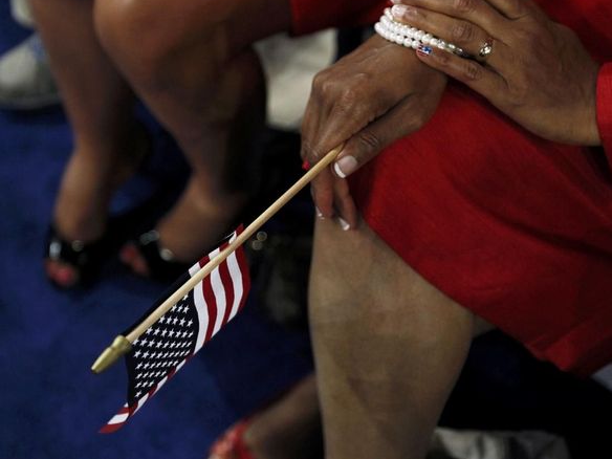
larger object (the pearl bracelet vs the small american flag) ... the small american flag
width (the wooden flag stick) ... 0.2 in
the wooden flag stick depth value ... 37.8 in
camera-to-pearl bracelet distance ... 40.4 in
